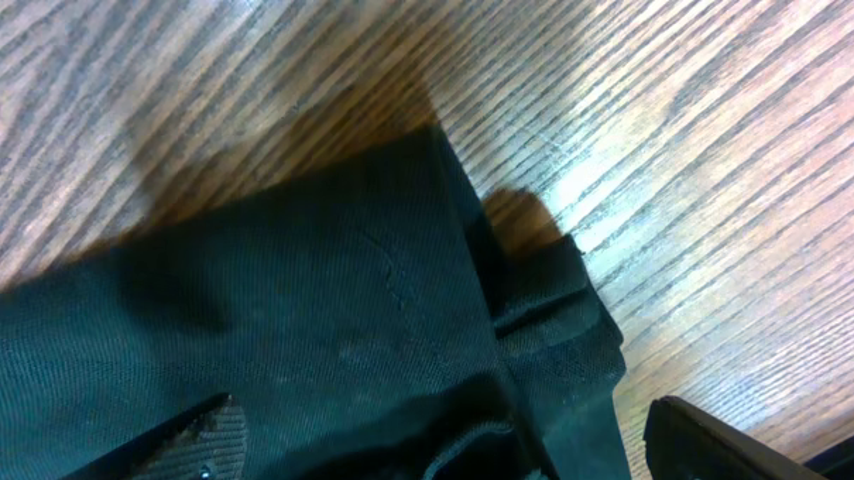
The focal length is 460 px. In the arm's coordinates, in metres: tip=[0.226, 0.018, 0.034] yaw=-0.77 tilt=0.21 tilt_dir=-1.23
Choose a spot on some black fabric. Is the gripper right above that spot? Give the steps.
Black fabric: pixel (331, 302)
Spot straight below the gripper: (427, 346)
Gap right in the image ≈ -0.022 m
Gap up in the image ≈ 0.014 m
Image right, in the arm's axes = (cos(yaw), sin(yaw)) = (cos(-0.77), sin(-0.77)) = (0.718, -0.696)
Image up, in the arm's axes = (-sin(yaw), cos(yaw)) = (0.696, 0.718)
Move = gap right × image right + gap up × image up = -0.022 × (0.718, -0.696) + 0.014 × (0.696, 0.718) = (-0.006, 0.025) m
New position = tip + move = (0.226, 0.018) + (-0.006, 0.025) = (0.220, 0.043) m
Length of the move = √((-0.006)² + 0.025²) = 0.026 m
Lined up (within 0.02 m)? 0.026 ≥ 0.02, so no
